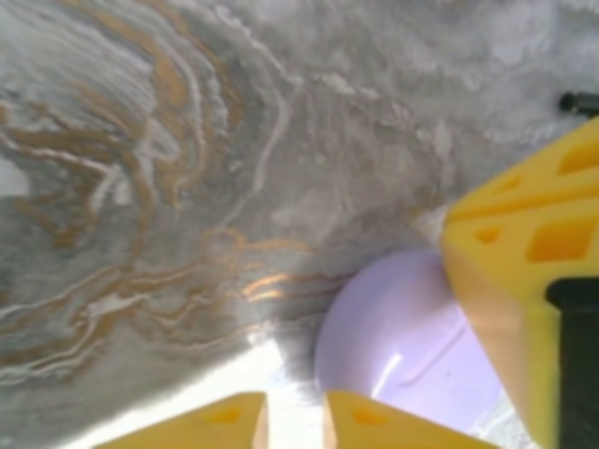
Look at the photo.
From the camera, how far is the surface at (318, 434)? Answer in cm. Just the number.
12.4
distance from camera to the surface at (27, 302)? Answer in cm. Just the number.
9.2
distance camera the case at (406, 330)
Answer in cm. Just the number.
10.6
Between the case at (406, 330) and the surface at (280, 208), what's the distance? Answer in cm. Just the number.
3.7
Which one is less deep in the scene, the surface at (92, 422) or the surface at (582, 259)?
surface at (582, 259)
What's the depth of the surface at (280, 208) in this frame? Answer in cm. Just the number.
11.1
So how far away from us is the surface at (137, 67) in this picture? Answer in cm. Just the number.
9.4
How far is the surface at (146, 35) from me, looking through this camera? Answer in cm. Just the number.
9.4
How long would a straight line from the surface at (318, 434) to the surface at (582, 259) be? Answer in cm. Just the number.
7.9
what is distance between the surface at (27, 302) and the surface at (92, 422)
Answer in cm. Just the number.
2.8
